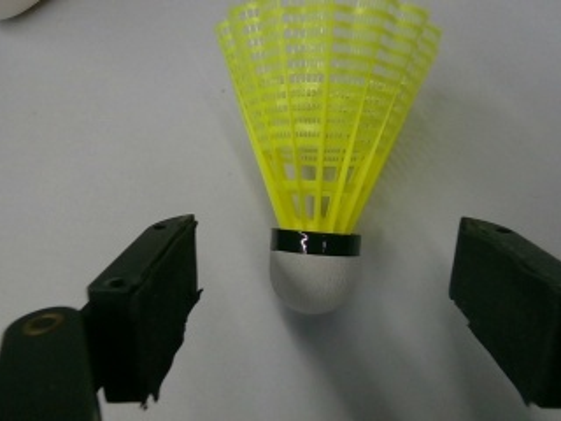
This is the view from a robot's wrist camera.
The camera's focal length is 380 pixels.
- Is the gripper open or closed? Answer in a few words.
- It is open.
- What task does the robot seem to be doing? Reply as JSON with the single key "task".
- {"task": "reaching to pick up the yellow shuttlecock"}
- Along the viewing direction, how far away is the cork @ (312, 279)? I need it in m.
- 0.105 metres.
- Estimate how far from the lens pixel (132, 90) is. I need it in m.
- 0.176 metres.
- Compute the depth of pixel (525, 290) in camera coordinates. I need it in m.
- 0.067 metres.
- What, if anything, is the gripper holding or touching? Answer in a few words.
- Nothing.
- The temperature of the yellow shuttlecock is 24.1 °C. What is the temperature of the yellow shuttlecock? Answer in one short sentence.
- The yellow shuttlecock is at 24.1 °C.
